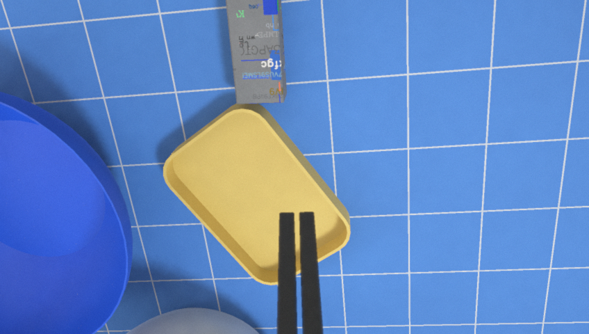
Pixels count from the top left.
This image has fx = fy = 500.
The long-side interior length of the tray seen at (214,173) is 10.7 centimetres.
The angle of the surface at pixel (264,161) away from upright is 90 deg.
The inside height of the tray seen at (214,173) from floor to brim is 1.3 centimetres.
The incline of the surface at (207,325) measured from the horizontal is 73 deg.
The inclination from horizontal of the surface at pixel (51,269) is 40 deg.
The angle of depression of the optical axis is 65 deg.
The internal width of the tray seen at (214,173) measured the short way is 7.2 centimetres.
